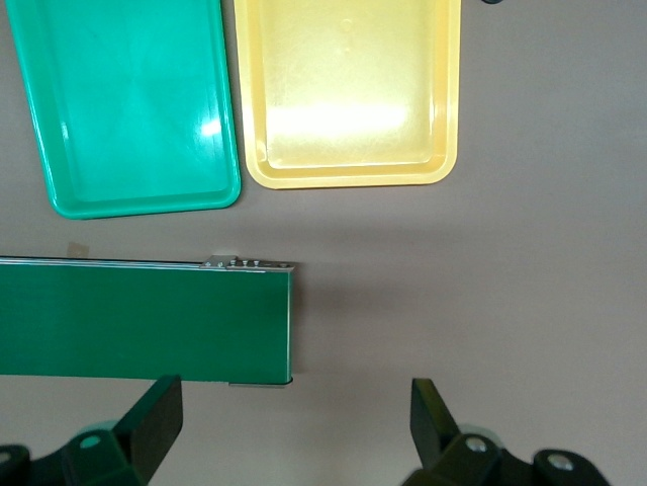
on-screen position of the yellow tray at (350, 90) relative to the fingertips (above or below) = above
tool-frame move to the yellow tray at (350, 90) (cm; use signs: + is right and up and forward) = 4.5, 21.6, 36.2
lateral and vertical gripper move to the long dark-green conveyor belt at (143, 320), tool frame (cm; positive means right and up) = -21.5, -7.2
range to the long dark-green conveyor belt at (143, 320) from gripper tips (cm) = 39.0
